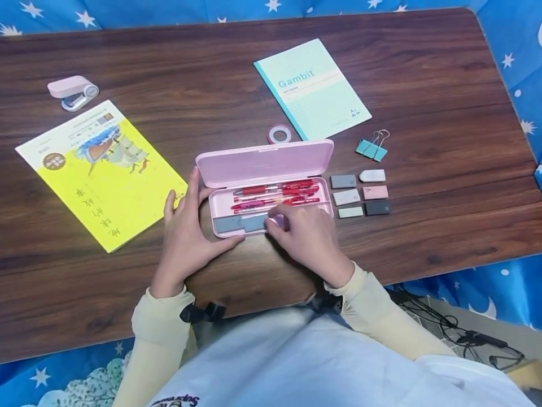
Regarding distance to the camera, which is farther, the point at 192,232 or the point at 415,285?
the point at 415,285

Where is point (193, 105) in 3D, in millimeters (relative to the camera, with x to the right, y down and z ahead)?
(-141, -200, 503)

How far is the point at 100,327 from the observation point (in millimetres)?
417

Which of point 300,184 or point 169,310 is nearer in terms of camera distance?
point 169,310

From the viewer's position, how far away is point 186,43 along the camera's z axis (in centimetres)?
52.5

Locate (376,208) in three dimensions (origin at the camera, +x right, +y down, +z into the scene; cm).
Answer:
(18.7, 1.0, 47.3)

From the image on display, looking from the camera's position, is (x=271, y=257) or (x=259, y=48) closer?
(x=271, y=257)

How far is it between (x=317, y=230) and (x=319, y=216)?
25 millimetres

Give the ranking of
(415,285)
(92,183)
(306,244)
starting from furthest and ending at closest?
(415,285) > (92,183) > (306,244)

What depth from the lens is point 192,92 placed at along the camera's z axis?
506mm

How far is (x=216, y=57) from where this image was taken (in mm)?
523

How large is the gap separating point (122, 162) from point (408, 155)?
50.7cm

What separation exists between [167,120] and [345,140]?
32.7 centimetres

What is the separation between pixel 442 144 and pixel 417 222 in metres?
0.180

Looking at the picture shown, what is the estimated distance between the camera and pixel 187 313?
1.246 feet

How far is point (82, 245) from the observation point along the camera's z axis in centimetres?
44.3

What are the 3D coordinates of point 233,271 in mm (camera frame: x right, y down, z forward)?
(-61, 124, 447)

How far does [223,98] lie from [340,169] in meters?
0.261

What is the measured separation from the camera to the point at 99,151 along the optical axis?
18.16 inches

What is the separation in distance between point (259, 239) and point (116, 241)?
0.227 m

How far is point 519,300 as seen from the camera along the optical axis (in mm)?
563

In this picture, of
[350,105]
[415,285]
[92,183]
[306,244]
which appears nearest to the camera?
[306,244]

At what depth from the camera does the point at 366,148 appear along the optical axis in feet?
1.603
